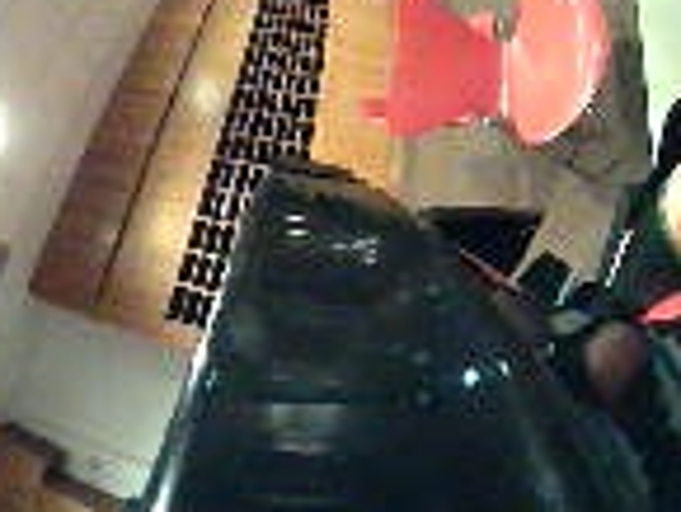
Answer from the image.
**Question:** Which has the larger distance to the camera, pixel <39, 49> or pixel <58, 138>? Format: JSON
**Answer:** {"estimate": "pixel <58, 138>"}

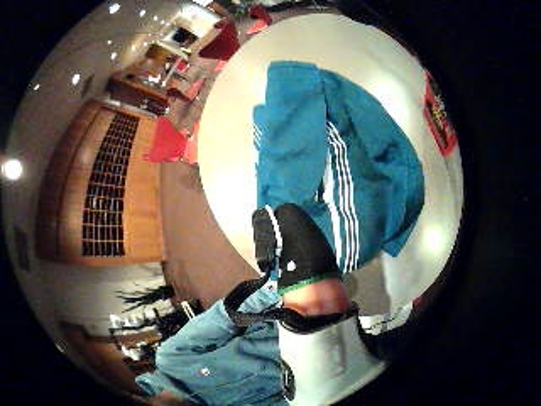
**Question:** Which has the larger distance to the camera, pixel <166, 200> or pixel <325, 195>? Format: JSON
**Answer:** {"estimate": "pixel <166, 200>"}

